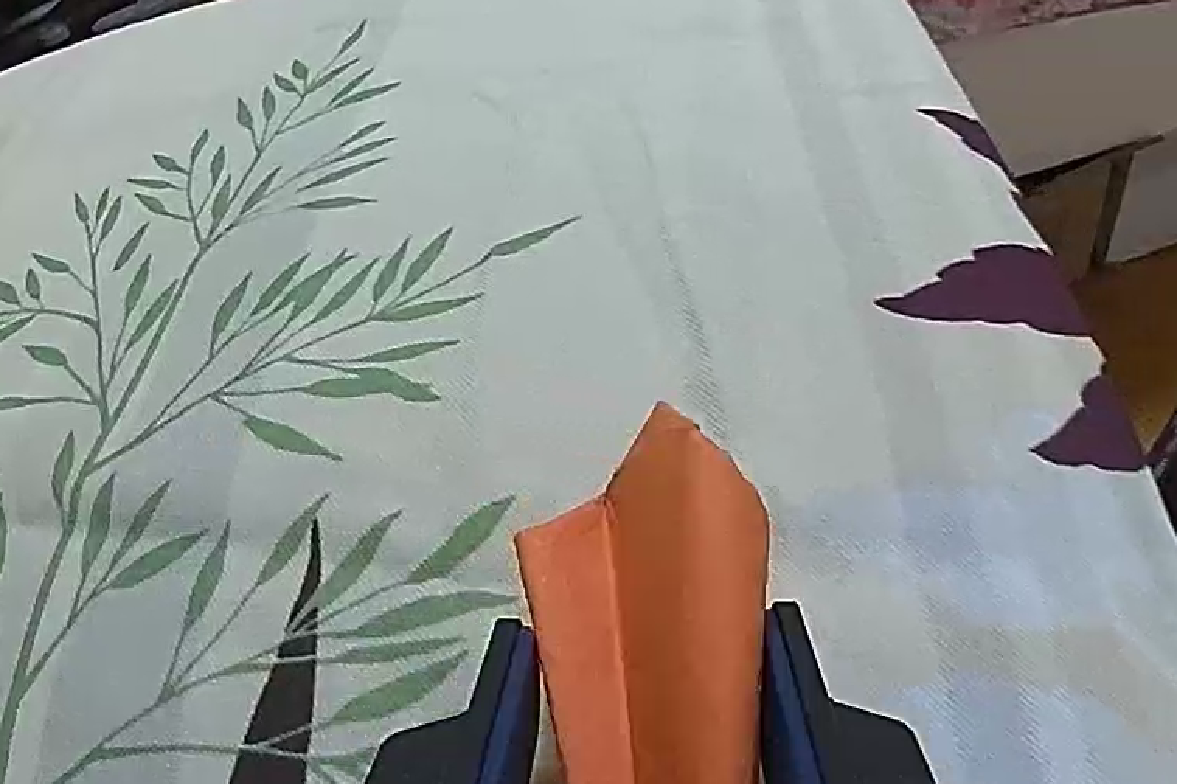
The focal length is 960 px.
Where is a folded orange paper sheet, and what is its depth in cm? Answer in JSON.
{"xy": [656, 674], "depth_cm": 10.6}
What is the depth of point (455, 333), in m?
0.194
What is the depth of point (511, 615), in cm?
15.0
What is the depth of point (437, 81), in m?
0.268
